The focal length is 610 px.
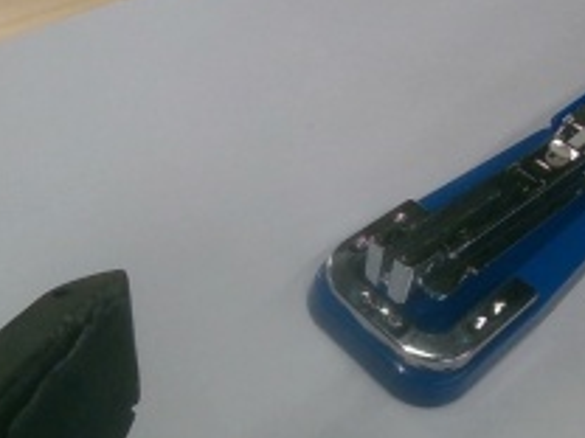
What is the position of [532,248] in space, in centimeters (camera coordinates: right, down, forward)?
(7.8, 1.0, 19.3)

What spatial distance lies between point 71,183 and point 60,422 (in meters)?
0.171

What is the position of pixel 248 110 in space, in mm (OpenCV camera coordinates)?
(-18, -46, 266)

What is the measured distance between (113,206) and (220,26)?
5.17 inches

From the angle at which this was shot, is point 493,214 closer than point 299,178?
Yes

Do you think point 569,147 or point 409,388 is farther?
point 569,147

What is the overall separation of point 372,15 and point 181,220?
0.171 m

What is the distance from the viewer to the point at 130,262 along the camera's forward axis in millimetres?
206

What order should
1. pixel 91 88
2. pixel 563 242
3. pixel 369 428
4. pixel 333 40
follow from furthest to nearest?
pixel 333 40 > pixel 91 88 > pixel 563 242 > pixel 369 428

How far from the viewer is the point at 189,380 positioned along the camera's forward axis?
17.5 centimetres

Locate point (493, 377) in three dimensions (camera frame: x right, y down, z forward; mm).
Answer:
(60, 47, 176)

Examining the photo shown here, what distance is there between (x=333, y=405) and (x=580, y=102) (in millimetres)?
142

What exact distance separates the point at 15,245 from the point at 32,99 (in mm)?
85

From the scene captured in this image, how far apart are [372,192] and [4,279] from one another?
130mm

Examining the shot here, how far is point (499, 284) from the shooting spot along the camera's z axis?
18.1 cm

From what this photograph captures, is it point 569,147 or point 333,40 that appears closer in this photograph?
point 569,147

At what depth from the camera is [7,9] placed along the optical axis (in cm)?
36.4

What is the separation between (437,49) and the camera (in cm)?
30.4

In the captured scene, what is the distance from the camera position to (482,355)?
170 millimetres

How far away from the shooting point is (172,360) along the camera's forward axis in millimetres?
180

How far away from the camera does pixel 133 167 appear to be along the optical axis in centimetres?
24.0

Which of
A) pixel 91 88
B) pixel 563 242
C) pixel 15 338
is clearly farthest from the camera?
pixel 91 88

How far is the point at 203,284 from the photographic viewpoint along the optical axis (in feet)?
0.657
